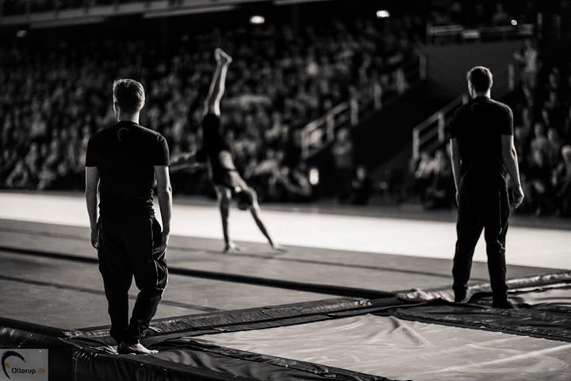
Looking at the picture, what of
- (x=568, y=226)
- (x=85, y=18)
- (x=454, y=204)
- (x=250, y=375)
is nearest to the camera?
(x=250, y=375)

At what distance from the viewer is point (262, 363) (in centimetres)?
493

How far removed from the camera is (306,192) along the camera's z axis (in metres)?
18.9

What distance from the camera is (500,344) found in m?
5.56

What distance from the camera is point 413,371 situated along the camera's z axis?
16.1 feet

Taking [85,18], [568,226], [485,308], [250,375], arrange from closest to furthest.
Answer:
[250,375] < [485,308] < [568,226] < [85,18]

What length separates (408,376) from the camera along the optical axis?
478 cm

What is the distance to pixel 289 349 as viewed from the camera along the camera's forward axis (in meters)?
5.46

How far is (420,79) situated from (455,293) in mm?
15411

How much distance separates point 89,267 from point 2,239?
9.39 feet

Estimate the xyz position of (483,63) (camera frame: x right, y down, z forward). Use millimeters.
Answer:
(4350, -2798, 20781)

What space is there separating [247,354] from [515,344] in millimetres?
1614

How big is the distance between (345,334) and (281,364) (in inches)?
43.9

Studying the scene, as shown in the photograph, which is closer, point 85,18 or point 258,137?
point 258,137

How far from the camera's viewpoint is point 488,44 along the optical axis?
20.6m

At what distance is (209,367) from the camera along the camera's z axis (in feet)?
15.9

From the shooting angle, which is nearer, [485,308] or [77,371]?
[77,371]

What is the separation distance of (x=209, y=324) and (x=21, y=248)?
491 cm

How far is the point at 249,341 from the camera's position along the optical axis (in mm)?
5688

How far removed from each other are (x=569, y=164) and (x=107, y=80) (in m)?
16.7

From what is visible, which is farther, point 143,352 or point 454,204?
point 454,204

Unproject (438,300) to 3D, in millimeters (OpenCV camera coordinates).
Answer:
(1120, 806, 6938)

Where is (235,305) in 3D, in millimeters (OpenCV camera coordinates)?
(-359, 830, 6844)
